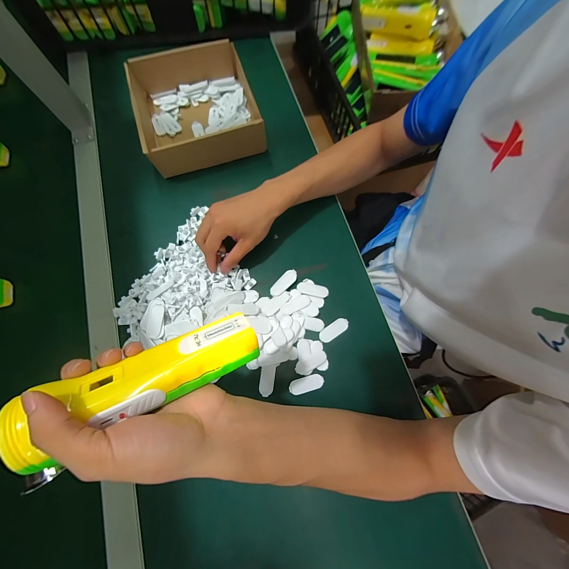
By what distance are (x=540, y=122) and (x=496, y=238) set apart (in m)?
0.099

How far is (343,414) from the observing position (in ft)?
0.878

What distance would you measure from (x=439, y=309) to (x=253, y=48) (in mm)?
671

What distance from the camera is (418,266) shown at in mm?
358

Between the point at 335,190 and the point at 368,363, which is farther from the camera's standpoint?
the point at 335,190

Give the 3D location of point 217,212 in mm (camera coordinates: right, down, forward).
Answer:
(-93, -100, 342)

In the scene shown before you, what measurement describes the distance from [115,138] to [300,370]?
543 millimetres

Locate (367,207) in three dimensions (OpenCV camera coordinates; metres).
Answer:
(0.166, -0.155, 0.502)

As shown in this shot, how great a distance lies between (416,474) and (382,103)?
65.3cm

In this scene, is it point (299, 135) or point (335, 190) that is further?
point (299, 135)

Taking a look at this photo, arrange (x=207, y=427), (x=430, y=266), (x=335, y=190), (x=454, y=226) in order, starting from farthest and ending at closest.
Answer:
(x=335, y=190)
(x=430, y=266)
(x=454, y=226)
(x=207, y=427)

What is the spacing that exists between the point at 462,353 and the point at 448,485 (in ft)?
0.423

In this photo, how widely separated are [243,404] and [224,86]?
1.908 feet

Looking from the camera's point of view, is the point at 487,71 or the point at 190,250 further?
the point at 190,250

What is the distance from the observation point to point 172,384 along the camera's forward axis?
0.182m

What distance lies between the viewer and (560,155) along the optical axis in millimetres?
194

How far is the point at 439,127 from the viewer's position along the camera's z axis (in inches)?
11.98

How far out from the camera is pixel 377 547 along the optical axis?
0.345m

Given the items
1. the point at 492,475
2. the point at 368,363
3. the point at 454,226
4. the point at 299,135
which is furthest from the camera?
the point at 299,135

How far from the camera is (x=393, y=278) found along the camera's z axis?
0.447m

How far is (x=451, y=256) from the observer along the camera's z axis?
0.303 meters

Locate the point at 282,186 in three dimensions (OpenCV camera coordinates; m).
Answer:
(-0.003, -0.143, 0.363)

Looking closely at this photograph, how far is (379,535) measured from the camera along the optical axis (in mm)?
353
